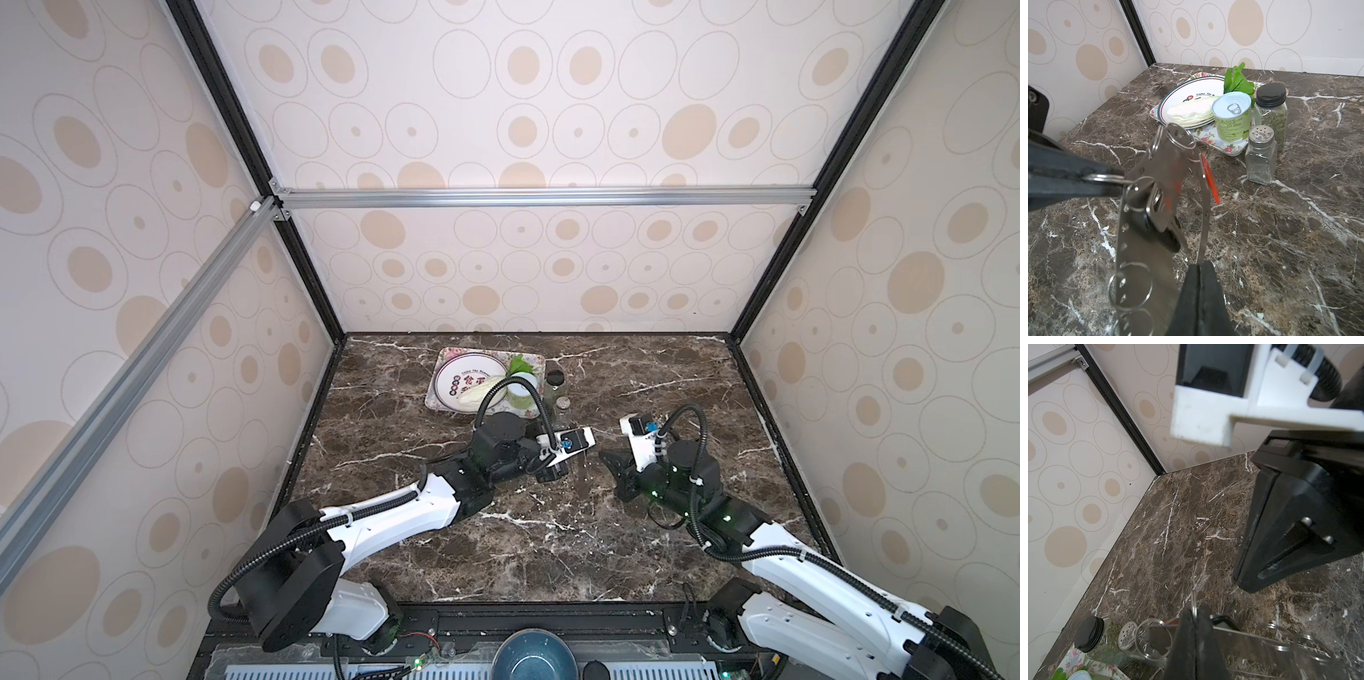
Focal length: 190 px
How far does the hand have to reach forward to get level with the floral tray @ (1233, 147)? 285mm
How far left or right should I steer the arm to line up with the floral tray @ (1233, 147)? 69mm right
